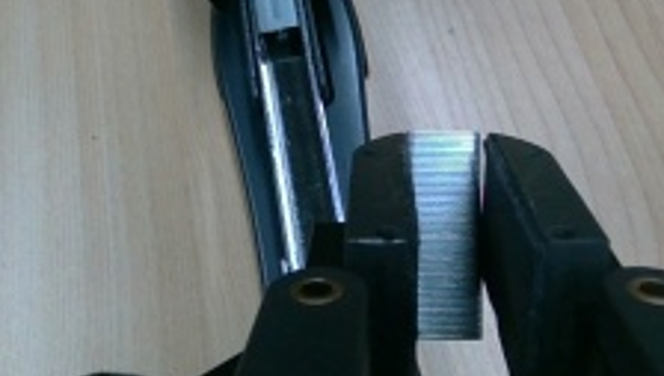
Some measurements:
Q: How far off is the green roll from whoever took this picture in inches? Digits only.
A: green roll not found
